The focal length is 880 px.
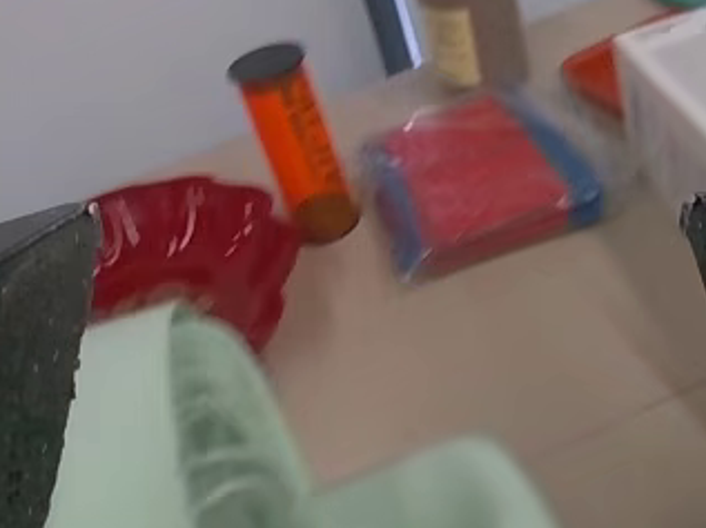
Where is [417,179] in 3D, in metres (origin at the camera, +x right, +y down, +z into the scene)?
(0.041, -0.054, 0.556)

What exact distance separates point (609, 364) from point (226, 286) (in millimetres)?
213

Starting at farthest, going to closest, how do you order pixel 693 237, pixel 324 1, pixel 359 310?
pixel 324 1
pixel 359 310
pixel 693 237

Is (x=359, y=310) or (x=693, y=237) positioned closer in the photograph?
(x=693, y=237)

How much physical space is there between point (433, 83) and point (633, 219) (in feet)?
0.77

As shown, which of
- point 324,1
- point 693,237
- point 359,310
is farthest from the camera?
point 324,1

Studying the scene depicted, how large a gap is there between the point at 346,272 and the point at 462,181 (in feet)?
0.30

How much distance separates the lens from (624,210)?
51.4 cm

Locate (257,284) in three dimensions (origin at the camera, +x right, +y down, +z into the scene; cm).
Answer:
(-5.4, 1.1, 49.9)

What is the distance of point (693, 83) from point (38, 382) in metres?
0.41

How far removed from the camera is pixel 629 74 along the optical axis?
476mm

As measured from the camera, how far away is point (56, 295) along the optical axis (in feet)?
0.29

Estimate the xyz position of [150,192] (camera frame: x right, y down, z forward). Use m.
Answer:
(-0.129, -0.046, 0.557)

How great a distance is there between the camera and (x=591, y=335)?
1.462ft

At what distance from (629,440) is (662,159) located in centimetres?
16.1

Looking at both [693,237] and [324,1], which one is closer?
[693,237]

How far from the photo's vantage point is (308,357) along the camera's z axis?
0.50m

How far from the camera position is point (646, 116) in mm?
470

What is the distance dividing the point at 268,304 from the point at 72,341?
1.308ft

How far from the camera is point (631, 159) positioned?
53.5 cm

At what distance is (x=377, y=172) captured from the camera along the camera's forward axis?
22.65 inches

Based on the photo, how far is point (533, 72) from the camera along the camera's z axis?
2.227 feet
